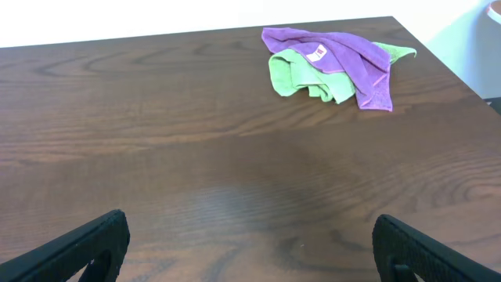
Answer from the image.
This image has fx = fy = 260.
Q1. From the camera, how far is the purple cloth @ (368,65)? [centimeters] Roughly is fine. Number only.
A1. 48

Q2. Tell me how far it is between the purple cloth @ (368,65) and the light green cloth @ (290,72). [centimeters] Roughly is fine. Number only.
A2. 15

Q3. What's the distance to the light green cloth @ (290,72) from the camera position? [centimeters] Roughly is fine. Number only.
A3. 51

